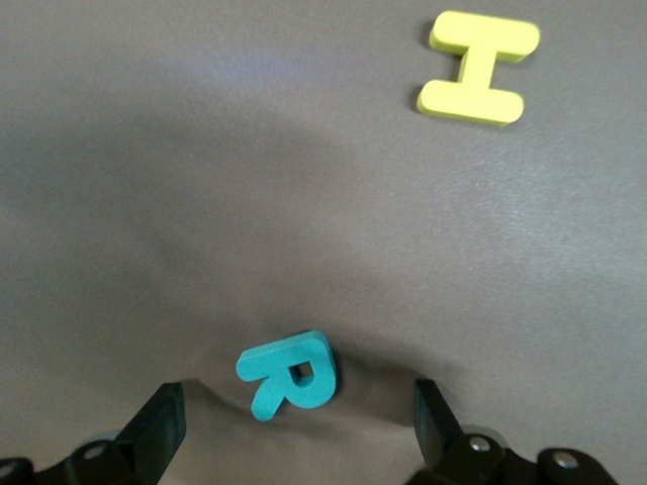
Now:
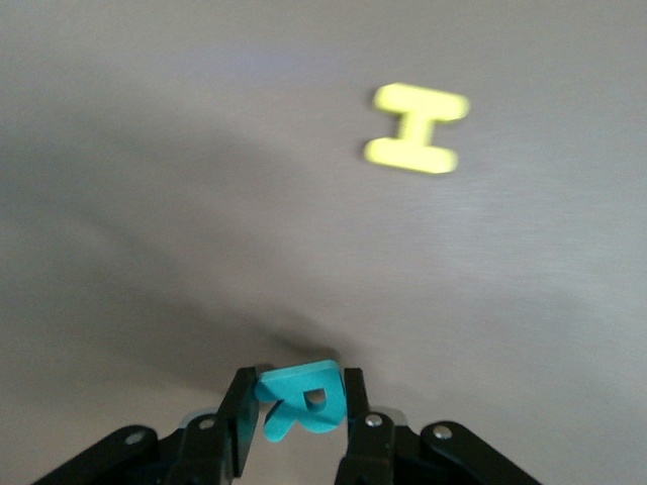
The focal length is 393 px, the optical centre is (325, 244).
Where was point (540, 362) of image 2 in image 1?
[633, 355]
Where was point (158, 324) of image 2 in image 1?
[178, 308]
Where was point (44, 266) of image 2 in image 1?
[55, 242]
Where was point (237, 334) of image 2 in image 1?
[266, 319]
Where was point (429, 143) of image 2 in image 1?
[494, 86]
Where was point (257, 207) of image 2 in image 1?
[287, 171]
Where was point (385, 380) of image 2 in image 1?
[439, 374]
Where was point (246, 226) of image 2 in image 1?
[274, 194]
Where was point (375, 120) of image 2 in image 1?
[427, 61]
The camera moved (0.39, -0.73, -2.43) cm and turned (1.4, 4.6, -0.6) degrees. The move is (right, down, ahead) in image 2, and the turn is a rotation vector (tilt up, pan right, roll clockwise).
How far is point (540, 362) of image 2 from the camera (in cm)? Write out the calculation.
In image 1: (633, 355)
Lens distortion: small
Corrected for the turn = (633, 355) rotated by (-1.4, -4.6, 0.6) degrees = (586, 362)
Disparity in x = 586 − 540 = 46 px
Pixels from centre = 586 − 325 = 261 px
Depth = (focal length × move right − pixels from centre × move ahead) / disparity = (393 × 0.39 − 261 × (-2.43)) / 46 = (153.27 − (-634.23)) / 46 = 787.5 / 46 = 17.1 cm
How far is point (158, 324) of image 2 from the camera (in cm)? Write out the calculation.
In image 1: (178, 308)
Lens distortion: small
Corrected for the turn = (178, 308) rotated by (-1.4, -4.6, 0.6) degrees = (139, 319)
Disparity in x = 139 − 158 = -19 px
Pixels from centre = 139 − 325 = -186 px
Depth = (focal length × move right − pixels from centre × move ahead) / disparity = (393 × 0.39 − (-186) × (-2.43)) / (-19) = (153.27 − 451.98) / (-19) = -298.71 / (-19) = 15.7 cm
